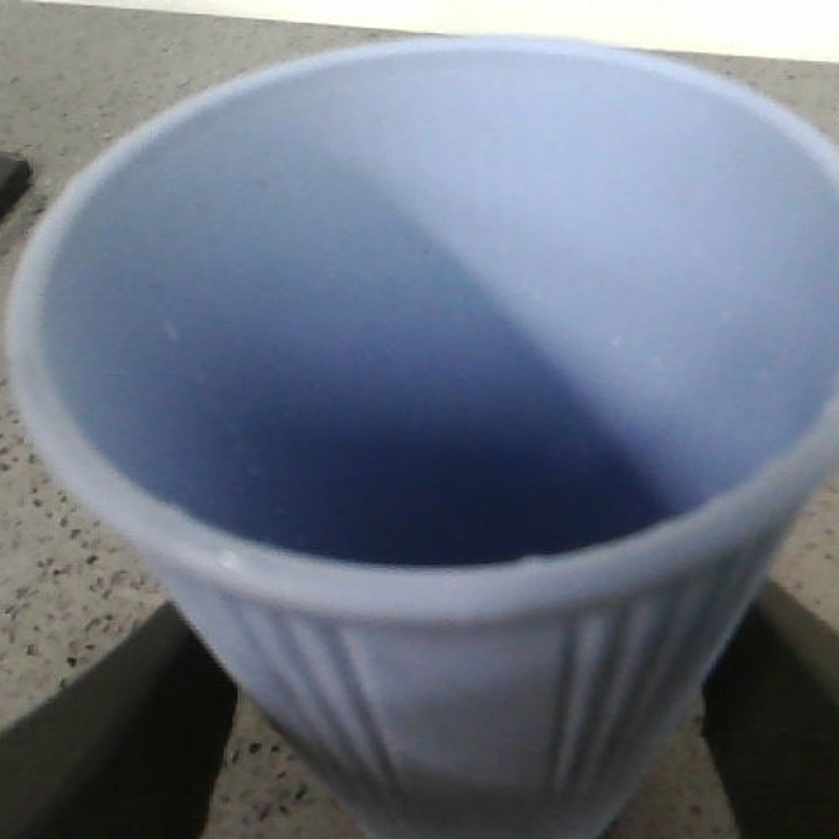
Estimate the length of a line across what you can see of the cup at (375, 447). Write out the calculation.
True span ≈ 8.6 cm
Edges: (229, 671), (634, 52)
Apparent span = √((634 − 229)² + (671 − 52)²) = 740 px
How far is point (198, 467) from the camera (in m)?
0.104
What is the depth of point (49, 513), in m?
0.195
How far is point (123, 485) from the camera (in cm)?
6.6
